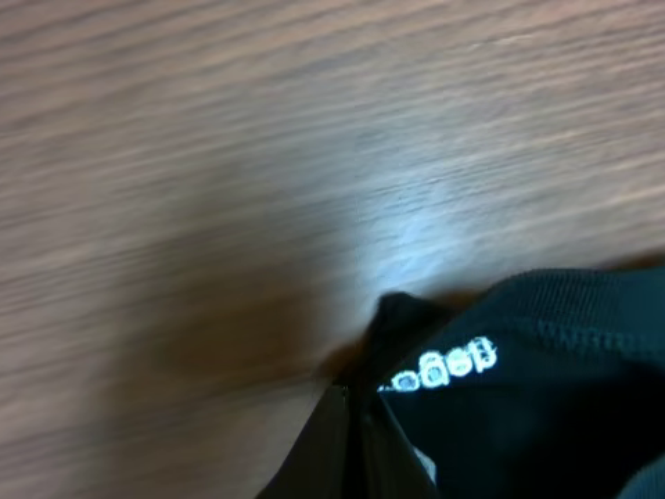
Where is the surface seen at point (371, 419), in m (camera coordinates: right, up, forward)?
(0.007, -0.029, 0.076)

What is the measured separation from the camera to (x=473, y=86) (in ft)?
0.44

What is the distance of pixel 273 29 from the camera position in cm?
13.2

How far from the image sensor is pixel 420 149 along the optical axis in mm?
131

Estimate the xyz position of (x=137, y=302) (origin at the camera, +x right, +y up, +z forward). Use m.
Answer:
(-0.054, -0.015, 0.127)

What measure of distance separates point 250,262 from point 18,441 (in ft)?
0.25

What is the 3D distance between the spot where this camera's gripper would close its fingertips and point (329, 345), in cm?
3.3

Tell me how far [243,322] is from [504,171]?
8.8 cm

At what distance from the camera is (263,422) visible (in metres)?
0.12

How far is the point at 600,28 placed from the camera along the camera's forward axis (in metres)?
0.14

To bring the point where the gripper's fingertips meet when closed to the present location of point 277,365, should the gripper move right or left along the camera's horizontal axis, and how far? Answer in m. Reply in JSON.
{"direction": "left", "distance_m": 0.019}

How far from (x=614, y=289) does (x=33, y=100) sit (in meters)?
0.18

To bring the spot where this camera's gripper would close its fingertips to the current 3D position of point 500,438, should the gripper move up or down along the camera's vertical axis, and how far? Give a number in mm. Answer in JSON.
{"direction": "down", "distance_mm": 24}

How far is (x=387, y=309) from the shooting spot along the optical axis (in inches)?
5.05

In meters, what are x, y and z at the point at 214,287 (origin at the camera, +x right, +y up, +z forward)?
(-0.033, -0.011, 0.127)

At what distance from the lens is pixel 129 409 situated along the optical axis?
0.409 ft

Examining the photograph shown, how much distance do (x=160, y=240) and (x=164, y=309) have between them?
0.02 meters

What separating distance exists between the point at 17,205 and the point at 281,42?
3.42 inches

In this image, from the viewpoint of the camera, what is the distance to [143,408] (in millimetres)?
125

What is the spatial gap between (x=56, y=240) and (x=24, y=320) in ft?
0.08

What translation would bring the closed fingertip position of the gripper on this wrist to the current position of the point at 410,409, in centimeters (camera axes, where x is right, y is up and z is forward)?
(1.9, -1.4, 3.8)

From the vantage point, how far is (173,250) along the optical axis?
0.419ft
